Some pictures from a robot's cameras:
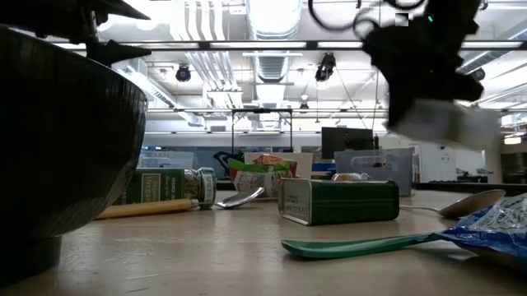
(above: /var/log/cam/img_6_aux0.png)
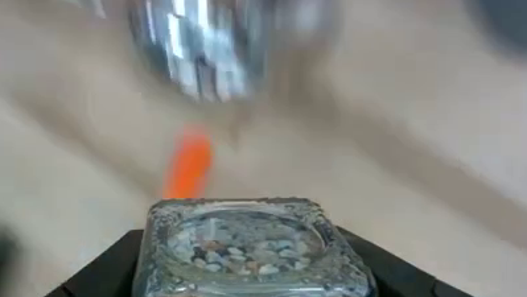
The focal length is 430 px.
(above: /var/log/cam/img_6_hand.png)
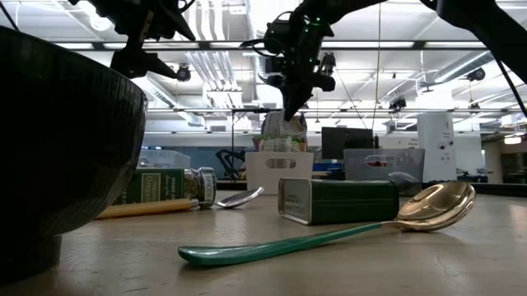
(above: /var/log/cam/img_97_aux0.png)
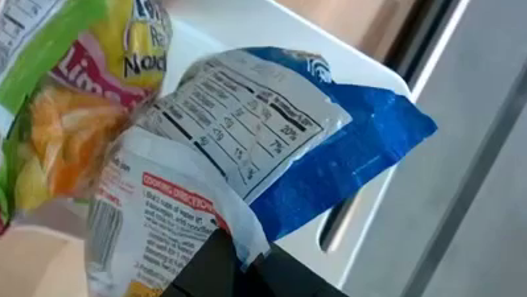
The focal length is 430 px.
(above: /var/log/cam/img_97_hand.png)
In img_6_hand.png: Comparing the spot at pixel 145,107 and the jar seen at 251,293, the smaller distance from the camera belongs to the jar seen at 251,293.
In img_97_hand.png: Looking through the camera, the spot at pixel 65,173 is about 14 cm away.
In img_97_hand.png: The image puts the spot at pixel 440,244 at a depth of 161 cm.
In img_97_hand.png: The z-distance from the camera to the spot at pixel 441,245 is 161 cm.
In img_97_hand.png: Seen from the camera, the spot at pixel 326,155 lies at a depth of 10 cm.
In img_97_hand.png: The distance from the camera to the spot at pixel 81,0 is 13 cm.
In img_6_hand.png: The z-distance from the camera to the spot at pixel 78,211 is 20 cm.
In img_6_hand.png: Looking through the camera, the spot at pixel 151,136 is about 20 cm away.
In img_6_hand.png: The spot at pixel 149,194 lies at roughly 20 cm from the camera.
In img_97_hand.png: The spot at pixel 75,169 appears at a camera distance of 14 cm.
